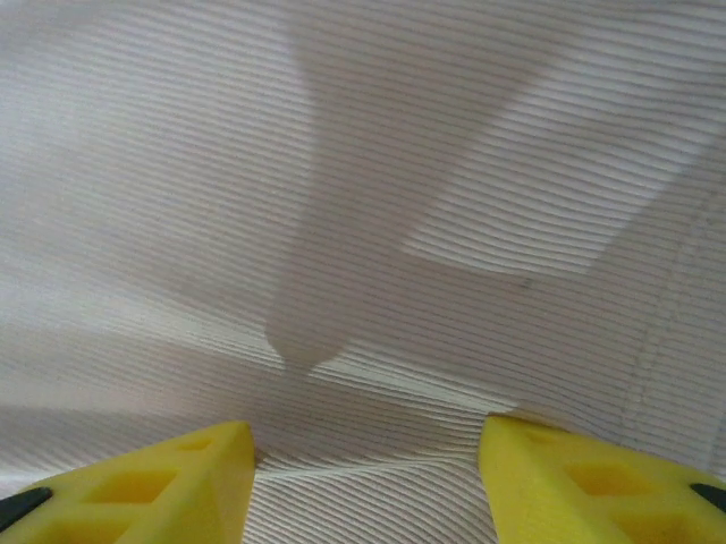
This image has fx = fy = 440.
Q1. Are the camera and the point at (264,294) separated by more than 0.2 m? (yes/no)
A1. No

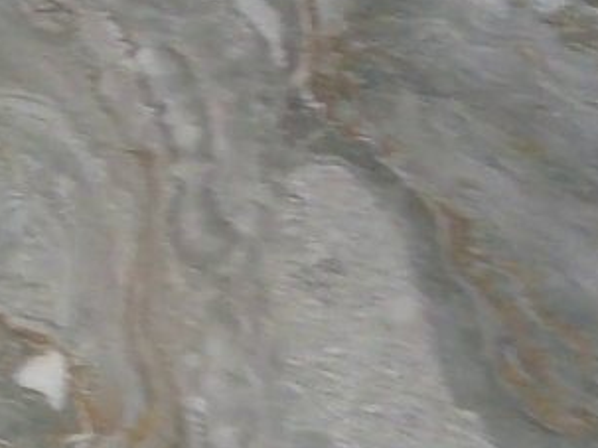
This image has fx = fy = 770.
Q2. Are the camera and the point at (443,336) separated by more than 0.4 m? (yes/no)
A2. No

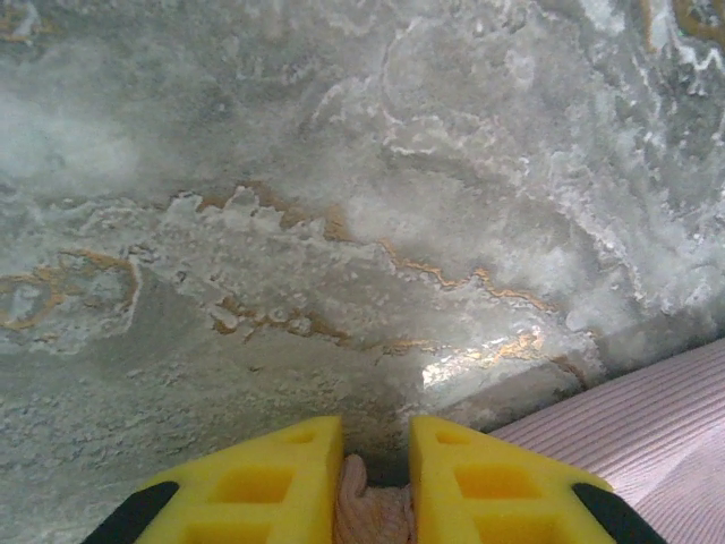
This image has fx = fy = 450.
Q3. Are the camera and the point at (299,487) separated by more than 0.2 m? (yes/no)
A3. No

